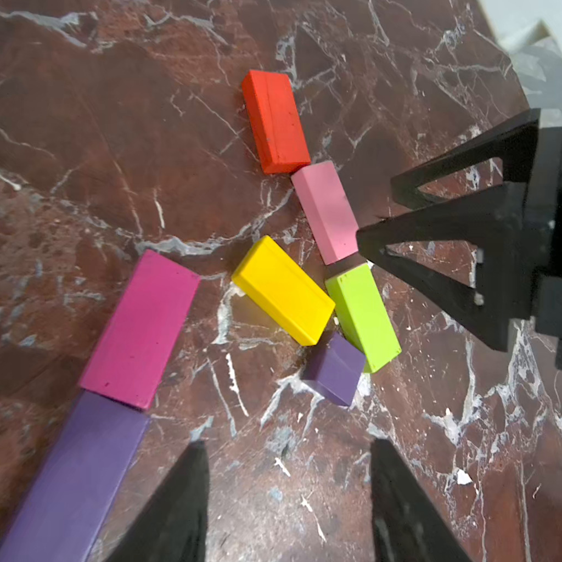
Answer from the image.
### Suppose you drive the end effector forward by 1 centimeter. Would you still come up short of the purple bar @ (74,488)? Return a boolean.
True

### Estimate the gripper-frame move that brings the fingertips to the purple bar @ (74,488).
Left by 8.0 centimeters / down by 4.7 centimeters / forward by 2.2 centimeters

